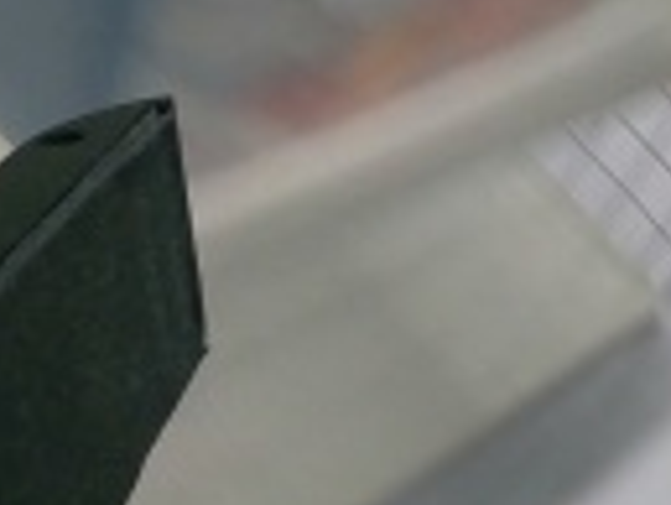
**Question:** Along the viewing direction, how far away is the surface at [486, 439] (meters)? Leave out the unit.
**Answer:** 0.426

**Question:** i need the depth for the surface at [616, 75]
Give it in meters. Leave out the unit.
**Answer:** 0.248

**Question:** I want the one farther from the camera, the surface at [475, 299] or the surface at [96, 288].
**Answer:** surface at [475, 299]

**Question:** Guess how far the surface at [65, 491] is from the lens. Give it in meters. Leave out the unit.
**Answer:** 0.087

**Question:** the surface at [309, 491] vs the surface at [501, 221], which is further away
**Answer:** surface at [501, 221]

